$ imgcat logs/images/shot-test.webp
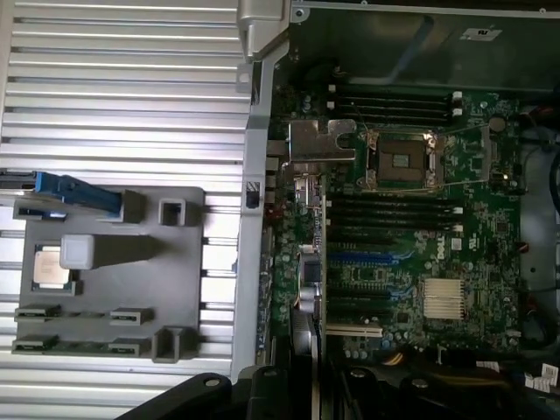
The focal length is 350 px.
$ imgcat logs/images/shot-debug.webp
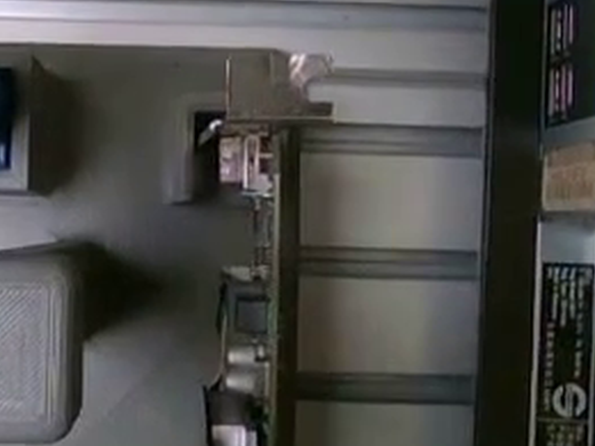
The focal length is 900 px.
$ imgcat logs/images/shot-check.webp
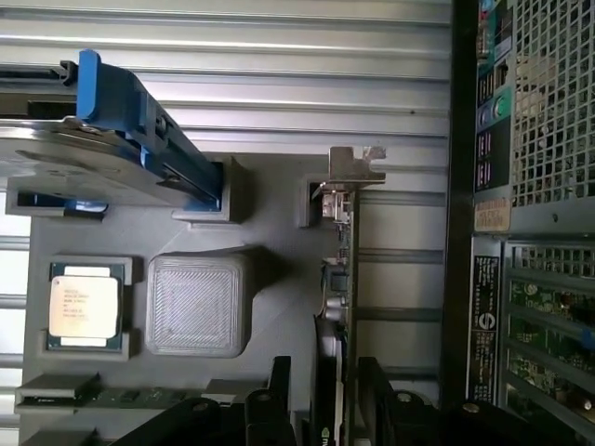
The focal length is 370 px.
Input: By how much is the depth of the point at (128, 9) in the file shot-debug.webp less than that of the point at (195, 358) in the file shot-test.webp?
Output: 0.129 metres
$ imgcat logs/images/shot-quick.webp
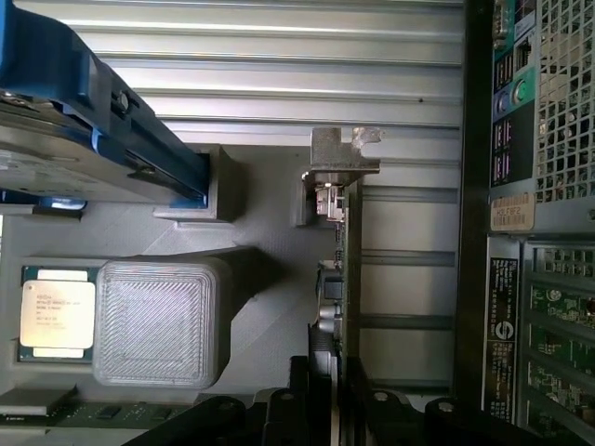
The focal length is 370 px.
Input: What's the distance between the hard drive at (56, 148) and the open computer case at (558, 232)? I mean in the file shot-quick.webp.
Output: 0.185 metres
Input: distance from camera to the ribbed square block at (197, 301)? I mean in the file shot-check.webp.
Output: 0.101 metres
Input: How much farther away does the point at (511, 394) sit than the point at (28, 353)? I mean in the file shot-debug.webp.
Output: 0.145 metres
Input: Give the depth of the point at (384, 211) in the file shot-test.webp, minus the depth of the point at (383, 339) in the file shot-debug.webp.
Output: 0.107 metres
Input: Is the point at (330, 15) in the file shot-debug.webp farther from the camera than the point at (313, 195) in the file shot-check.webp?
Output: yes
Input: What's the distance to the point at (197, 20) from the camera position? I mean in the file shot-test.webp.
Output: 0.446 metres
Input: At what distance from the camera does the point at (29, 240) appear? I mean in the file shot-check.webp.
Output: 0.246 metres
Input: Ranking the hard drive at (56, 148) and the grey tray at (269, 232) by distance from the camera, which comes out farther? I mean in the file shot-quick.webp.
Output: the grey tray
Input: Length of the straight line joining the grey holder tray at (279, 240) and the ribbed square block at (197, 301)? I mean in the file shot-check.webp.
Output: 0.143 metres
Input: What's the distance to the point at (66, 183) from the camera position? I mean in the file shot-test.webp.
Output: 0.290 metres
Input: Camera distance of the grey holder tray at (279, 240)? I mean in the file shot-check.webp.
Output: 0.243 metres
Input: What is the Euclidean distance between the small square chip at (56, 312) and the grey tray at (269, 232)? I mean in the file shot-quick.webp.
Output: 0.129 metres
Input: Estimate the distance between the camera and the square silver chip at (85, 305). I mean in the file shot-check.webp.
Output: 0.225 metres
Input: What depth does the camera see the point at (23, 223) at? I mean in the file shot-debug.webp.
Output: 0.272 metres
